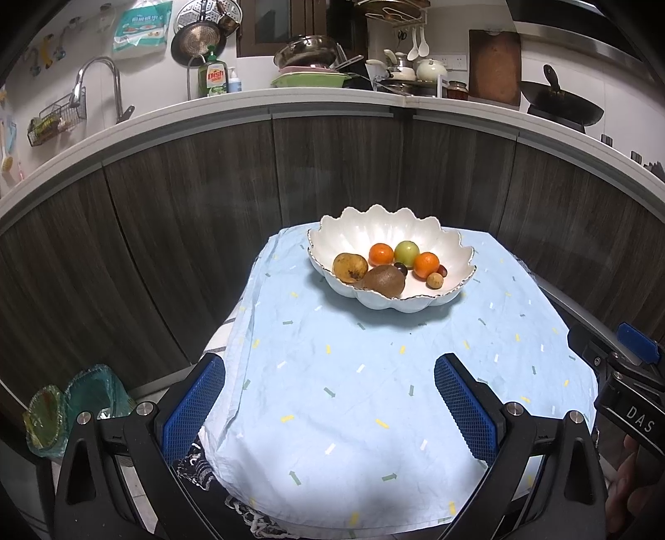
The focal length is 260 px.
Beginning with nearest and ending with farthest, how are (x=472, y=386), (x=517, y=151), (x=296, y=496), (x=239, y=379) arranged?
(x=472, y=386)
(x=296, y=496)
(x=239, y=379)
(x=517, y=151)

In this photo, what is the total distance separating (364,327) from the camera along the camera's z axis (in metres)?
0.348

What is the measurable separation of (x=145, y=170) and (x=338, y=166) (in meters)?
0.494

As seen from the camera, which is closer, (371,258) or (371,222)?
(371,258)

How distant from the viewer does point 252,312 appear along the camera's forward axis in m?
0.363

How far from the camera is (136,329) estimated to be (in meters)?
0.542

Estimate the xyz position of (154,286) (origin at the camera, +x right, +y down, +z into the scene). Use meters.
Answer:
(-0.435, 0.011, 0.530)

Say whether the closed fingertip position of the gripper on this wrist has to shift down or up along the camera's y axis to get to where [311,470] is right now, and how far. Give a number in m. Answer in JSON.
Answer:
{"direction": "down", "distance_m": 0.143}

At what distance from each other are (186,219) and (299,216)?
298mm

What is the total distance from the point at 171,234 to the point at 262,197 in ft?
0.774

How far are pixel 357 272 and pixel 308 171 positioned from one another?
37.6 cm

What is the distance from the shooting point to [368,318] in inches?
14.26

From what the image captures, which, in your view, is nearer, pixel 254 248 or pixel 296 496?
pixel 296 496

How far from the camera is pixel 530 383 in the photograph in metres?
0.241

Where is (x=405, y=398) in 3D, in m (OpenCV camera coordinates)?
(0.086, 0.130, 0.257)

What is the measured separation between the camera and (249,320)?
1.154ft

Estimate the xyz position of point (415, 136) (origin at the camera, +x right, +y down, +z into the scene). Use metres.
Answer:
(0.269, -0.454, 0.674)

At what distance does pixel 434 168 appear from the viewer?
2.195 feet

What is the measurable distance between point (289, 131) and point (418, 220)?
364mm

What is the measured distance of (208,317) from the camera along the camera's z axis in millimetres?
669

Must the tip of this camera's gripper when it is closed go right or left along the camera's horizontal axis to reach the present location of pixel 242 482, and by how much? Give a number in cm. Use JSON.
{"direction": "left", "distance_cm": 8.0}

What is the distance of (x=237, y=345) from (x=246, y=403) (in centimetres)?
8.9

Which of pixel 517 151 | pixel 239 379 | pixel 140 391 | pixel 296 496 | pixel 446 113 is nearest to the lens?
pixel 296 496

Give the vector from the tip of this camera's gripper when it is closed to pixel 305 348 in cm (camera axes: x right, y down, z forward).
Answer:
(-3.0, 5.0, 18.7)

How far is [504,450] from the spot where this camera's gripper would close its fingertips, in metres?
0.097

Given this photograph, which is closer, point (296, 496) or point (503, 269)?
point (296, 496)

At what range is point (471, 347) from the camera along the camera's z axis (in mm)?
307
